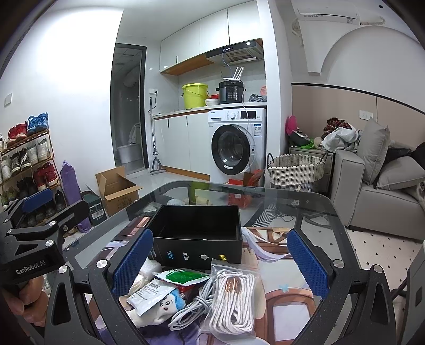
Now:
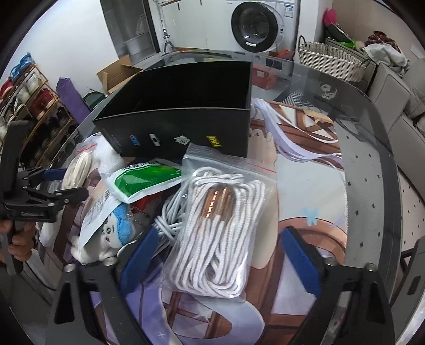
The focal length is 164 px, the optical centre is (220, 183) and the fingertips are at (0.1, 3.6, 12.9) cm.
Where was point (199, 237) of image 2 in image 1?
[226, 300]
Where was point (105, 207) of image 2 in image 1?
[160, 291]
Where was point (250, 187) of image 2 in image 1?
[247, 276]
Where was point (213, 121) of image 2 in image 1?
[222, 247]
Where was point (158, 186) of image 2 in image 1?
[197, 280]
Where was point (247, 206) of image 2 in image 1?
[247, 285]
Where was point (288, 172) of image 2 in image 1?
[266, 268]
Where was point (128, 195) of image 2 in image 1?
[182, 283]
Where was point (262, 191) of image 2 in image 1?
[253, 278]
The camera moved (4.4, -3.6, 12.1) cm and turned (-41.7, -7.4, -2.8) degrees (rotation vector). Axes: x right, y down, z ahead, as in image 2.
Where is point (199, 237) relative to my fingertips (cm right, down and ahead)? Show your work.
In image 1: (226, 300)
Lens distortion: too large to triangulate
Depth ~ 10.8 cm
Right of the camera = (x - centre x) * depth / focal length = (199 - 220) * 10.8 / 164 = -1.4 cm
Down from the camera = (y - centre y) * depth / focal length = (237 - 183) * 10.8 / 164 = 3.6 cm
From the fingertips = (right, down, depth) - fingertips = (-1.4, 3.6, 10.8) - (0.1, 3.6, 12.9) = (-1.5, 0.0, -2.1) cm
Would the fingertips close on that exact spot? yes
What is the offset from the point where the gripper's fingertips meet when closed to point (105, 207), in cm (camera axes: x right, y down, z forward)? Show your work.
In image 1: (160, 291)
Lens distortion: too large to triangulate
Depth ~ 11.7 cm
Right of the camera ~ -10.2 cm
Down from the camera ~ 2.1 cm
From the fingertips = (right, down, depth) - fingertips = (-10.2, 2.1, 11.7) - (0.1, 3.6, 12.9) = (-10.3, -1.5, -1.2) cm
Would the fingertips close on that exact spot? no
